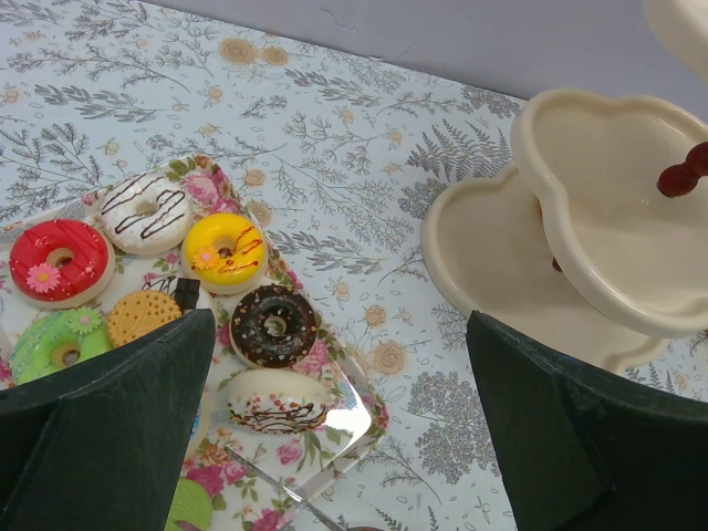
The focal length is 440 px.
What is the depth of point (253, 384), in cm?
27.8
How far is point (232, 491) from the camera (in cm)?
30.7
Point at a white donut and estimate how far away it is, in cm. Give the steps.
Location: (146, 212)
Opposite edges: (105, 229), (188, 201)
Size in the image = √((188 − 105)² + (229 − 201)²) = 88 px
True size ≈ 6.5 cm
Depth = focal length × true size ÷ size in the image = 440 × 6.5 ÷ 88 = 32.5 cm
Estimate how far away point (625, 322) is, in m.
0.28
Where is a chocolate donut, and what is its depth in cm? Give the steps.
Location: (261, 349)
Opposite edges: (230, 326), (316, 326)
Size in the image = 316 − 230 = 86 px
True size ≈ 6.5 cm
Depth = focal length × true size ÷ size in the image = 440 × 6.5 ÷ 86 = 33.3 cm
